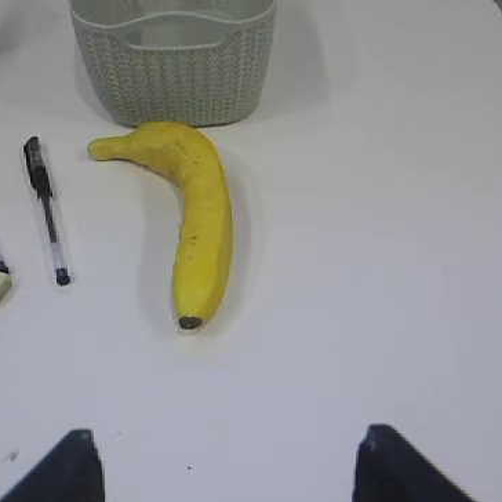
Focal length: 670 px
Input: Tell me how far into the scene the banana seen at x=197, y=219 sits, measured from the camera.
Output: 42.4 cm.
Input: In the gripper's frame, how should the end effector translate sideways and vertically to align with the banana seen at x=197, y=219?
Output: 1.1 cm to the left, 5.4 cm down.
